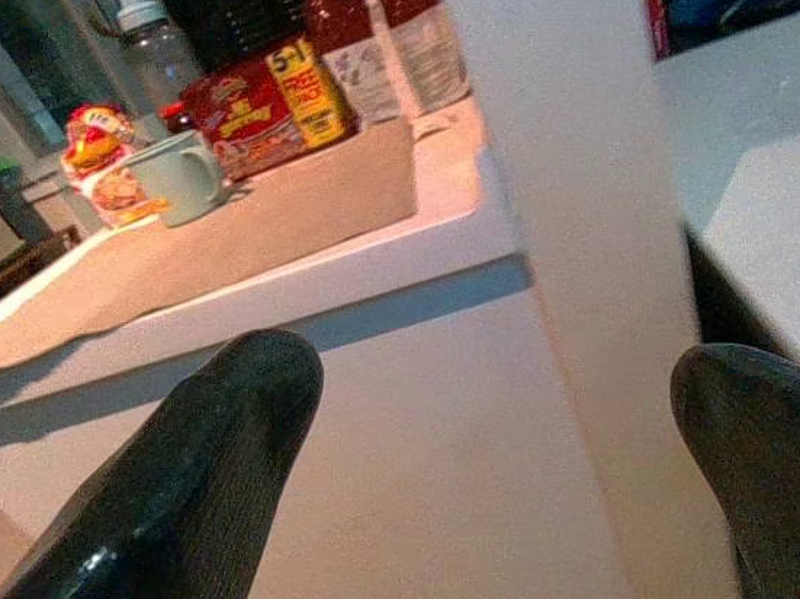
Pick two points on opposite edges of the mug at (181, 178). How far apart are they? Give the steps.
True size ≈ 7.9 cm
Edges: (147, 195), (216, 161)
Size in the image = √((216 - 147)² + (195 - 161)²) = 77 px
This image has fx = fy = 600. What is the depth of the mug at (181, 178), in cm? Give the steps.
Distance = focal length × true size / size in the image = 600 × 7.9 / 77 = 61.6 cm
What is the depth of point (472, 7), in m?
0.292
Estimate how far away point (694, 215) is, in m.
0.425
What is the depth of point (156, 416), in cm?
7.1
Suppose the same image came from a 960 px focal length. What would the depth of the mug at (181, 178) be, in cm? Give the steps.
Distance = focal length × true size / size in the image = 960 × 7.9 / 77 = 98.5 cm
